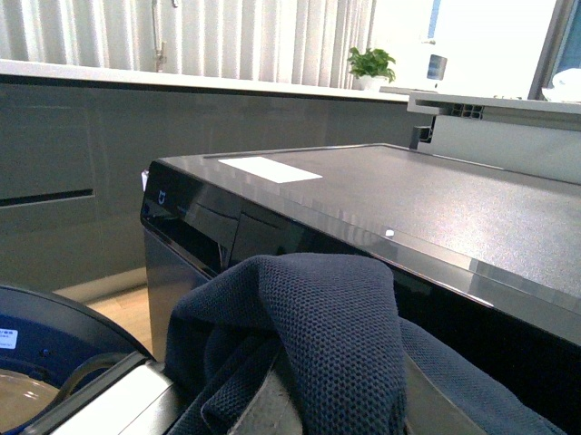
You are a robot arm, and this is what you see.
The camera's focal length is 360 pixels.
The camera sees the spot at pixel <307, 236> at a depth of 27.5 centimetres.
The range from the camera to the spot at pixel <153, 210> is 45.5 centimetres.
The spot at pixel <274, 155> appears at a camera distance of 55.5 centimetres.
The depth at the spot at pixel <201, 309> is 10.4 centimetres.
The range from the camera to the spot at pixel <416, 196> is 40.2 centimetres.
From where the picture was taken, the spot at pixel <362, 175> is about 48.2 centimetres away.
